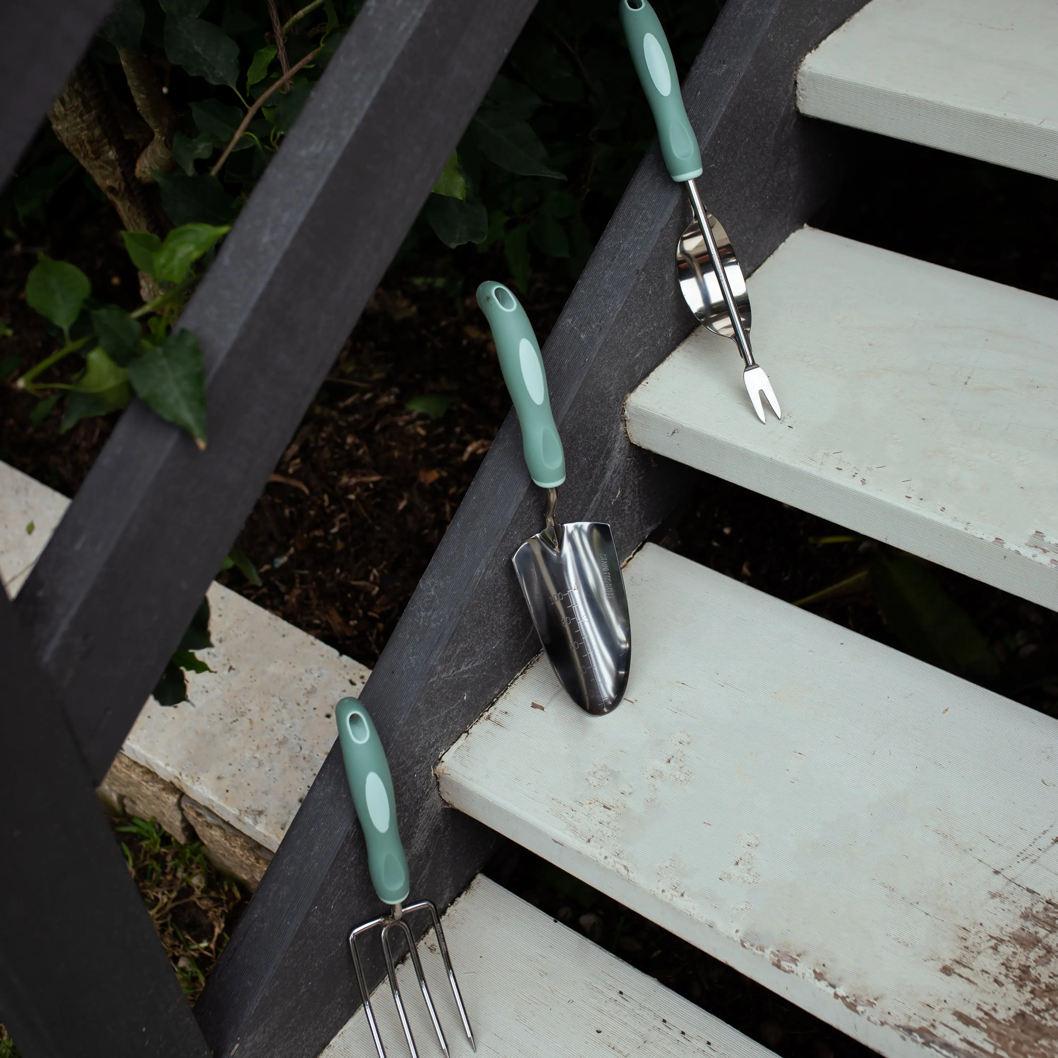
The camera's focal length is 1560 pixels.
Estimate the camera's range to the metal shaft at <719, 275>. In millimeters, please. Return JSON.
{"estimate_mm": 1000}
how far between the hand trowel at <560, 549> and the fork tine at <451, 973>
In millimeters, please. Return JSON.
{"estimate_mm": 269}
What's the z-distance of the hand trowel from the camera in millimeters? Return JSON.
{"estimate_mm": 982}
